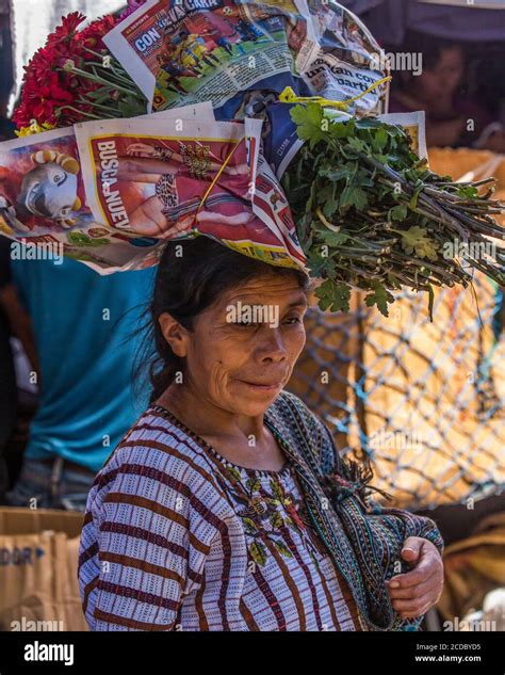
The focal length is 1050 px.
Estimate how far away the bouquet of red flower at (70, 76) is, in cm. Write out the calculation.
Edges: (140, 0), (18, 135)
True size ≈ 34.4 cm
Size in the image = √((140 − 18)² + (135 − 0)²) = 182 px
Distance = focal length × true size / size in the image = 1050 × 34.4 / 182 = 198.5 cm
